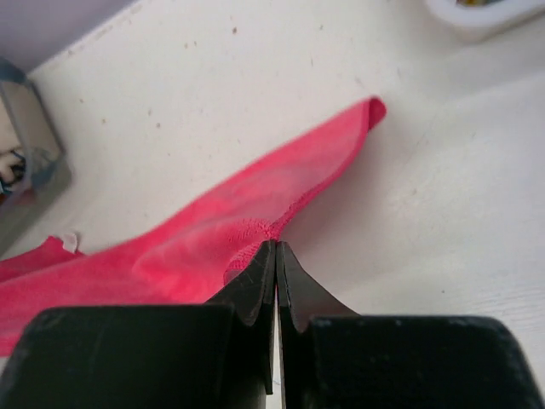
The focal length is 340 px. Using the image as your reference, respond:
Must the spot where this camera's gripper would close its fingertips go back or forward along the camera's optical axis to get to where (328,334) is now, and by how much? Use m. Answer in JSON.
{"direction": "back", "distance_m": 0.117}

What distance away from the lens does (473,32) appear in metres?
0.294

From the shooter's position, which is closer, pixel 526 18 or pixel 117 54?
pixel 526 18

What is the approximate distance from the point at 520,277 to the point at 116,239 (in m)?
0.479

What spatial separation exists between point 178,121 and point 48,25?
0.294 metres

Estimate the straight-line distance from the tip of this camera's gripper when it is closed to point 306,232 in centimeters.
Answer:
22.1

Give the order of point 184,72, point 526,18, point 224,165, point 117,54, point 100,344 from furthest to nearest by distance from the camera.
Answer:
point 117,54 → point 184,72 → point 224,165 → point 526,18 → point 100,344

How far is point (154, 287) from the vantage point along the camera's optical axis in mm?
418

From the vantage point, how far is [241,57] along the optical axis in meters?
0.419

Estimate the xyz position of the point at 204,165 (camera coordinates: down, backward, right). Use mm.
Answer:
(-56, -425, -95)

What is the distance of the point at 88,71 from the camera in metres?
0.524

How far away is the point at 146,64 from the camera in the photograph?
480mm

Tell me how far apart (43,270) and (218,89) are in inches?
13.71

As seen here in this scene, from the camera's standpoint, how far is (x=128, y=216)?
0.467 metres

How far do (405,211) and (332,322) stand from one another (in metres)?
0.322

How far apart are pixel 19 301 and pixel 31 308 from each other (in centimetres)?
2.0

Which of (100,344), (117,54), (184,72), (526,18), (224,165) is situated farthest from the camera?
(117,54)

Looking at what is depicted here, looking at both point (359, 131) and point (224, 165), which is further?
point (224, 165)

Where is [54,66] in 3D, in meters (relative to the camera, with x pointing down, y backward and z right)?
(-0.242, -0.558, -0.378)

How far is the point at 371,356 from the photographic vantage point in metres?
0.031

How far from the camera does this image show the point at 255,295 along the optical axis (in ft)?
0.283

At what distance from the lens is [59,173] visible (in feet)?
1.732

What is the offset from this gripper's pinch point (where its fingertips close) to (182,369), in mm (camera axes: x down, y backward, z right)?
(-3, 119, -7)

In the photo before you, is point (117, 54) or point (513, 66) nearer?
point (513, 66)

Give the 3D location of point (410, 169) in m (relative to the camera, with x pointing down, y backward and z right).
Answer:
(-0.041, -0.333, 0.131)

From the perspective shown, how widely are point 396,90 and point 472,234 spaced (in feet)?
0.530

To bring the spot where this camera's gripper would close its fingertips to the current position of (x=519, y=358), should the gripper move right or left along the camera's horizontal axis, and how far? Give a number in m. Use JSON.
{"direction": "right", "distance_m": 0.024}
